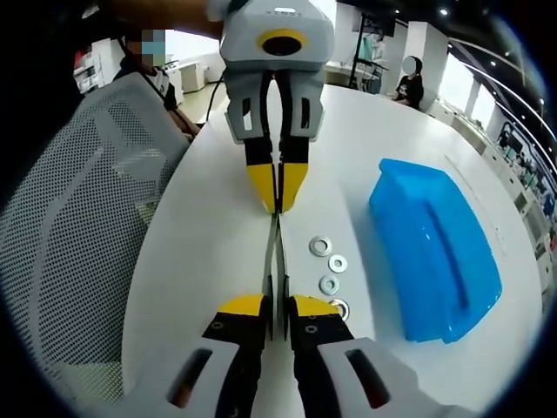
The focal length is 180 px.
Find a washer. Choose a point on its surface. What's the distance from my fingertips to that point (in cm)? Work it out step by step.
Where the fingertips would meet: at (285, 297), depth ≈ 12.5 cm
Washer: at (316, 248), depth ≈ 15.0 cm
Forward = object depth − fingertip depth = 15.0 − 12.5 = 2.5 cm
Right of the fingertips ≈ 2.7 cm
Down from the fingertips ≈ -3.2 cm
Straight-line distance = √(forward² + right² + down²) = √(2.5² + 2.7² + (-3.2)²) = 4.9 cm
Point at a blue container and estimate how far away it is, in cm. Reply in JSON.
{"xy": [422, 252], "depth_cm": 9.9}
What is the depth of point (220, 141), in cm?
25.2
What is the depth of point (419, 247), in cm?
10.2
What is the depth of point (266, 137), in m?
0.14
